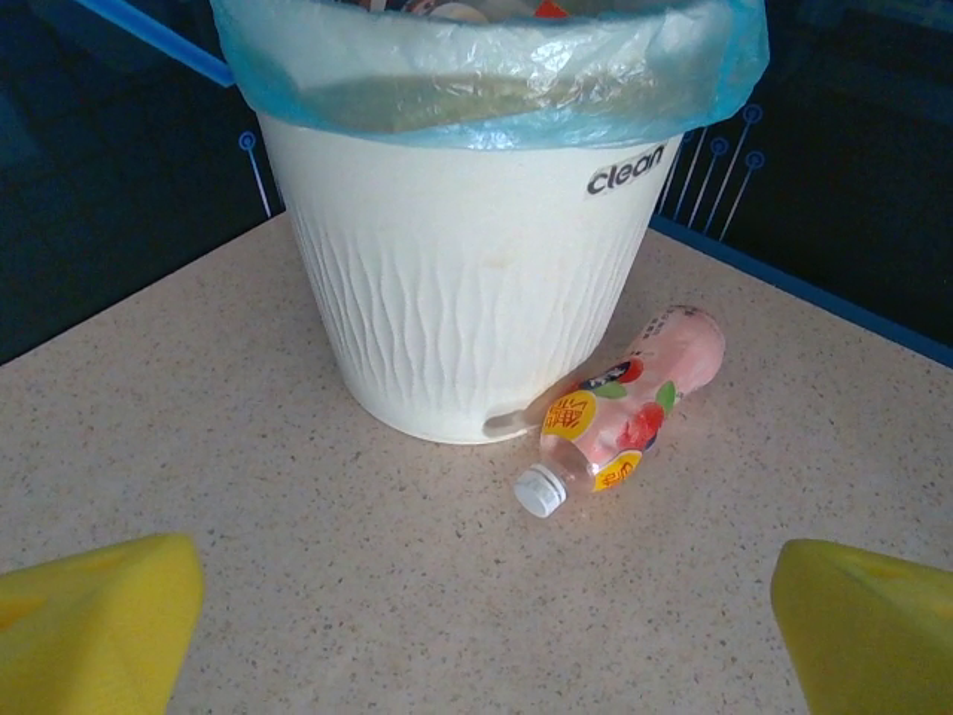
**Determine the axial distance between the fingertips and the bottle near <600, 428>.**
0.245 m.

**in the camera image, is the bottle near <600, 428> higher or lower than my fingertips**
Higher.

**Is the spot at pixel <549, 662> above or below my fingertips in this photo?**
Below.

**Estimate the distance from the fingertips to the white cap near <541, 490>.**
0.278 m.

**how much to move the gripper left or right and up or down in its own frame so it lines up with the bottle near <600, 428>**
Right 0.074 m, down 0.137 m.

